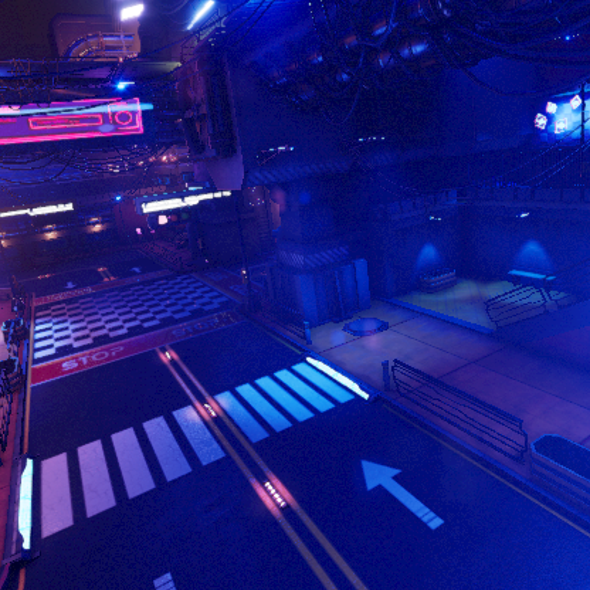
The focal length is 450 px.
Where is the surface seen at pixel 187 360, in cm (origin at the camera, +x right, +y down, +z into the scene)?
(-484, 290, 2146)

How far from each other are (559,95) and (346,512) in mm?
26420

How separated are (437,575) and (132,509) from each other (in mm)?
7824

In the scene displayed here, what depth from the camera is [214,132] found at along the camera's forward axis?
18.6 m

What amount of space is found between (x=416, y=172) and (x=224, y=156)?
12.6 metres

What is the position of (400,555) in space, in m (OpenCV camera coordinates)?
(2.29, 5.49, 10.07)

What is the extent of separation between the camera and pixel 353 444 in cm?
1385

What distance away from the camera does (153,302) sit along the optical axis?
104ft

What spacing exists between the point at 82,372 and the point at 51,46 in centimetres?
5966

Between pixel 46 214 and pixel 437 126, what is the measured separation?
27.7m

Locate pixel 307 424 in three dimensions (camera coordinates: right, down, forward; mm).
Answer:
(443, 4141, 15190)

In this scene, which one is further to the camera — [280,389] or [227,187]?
[227,187]

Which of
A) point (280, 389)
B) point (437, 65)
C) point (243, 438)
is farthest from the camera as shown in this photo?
point (280, 389)

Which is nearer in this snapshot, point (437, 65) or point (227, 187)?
point (437, 65)

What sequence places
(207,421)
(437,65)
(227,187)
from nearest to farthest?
(437,65), (207,421), (227,187)

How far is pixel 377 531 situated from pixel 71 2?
93887 millimetres

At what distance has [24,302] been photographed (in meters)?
35.7

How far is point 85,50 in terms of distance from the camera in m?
54.2

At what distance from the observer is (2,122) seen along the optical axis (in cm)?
3111

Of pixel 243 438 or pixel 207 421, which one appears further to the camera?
pixel 207 421

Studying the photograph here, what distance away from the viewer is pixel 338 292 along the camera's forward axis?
2270 cm

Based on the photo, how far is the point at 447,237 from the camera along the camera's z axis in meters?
26.1

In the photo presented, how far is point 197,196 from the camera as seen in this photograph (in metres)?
23.9
